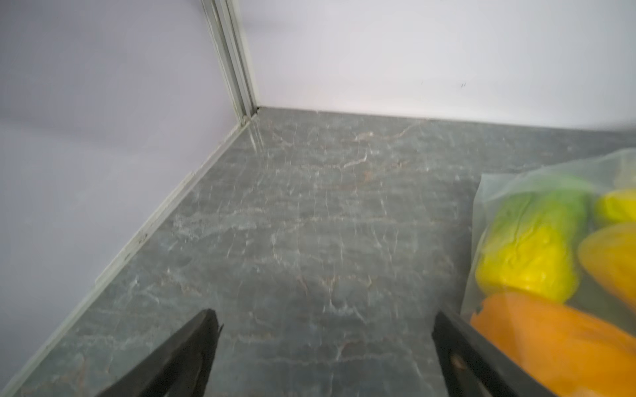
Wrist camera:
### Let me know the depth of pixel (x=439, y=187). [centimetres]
Around 26.8 centimetres.

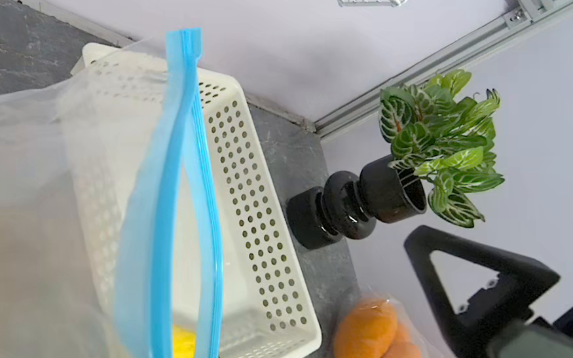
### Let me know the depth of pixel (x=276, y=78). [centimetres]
Around 82.0 centimetres.

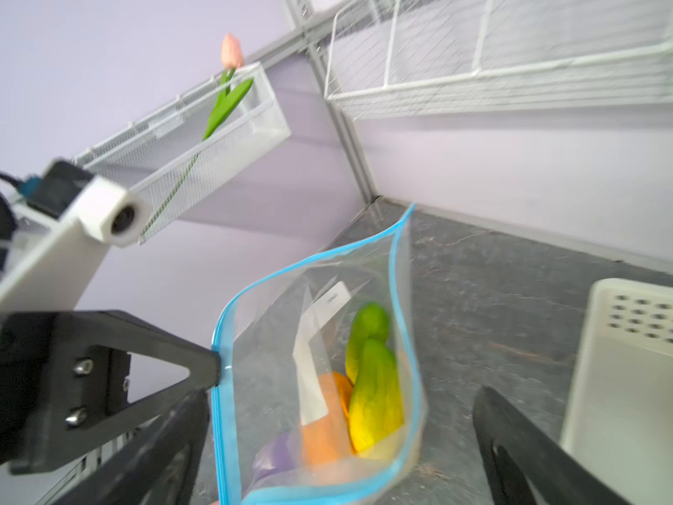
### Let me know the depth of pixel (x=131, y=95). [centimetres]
Around 44.1 centimetres.

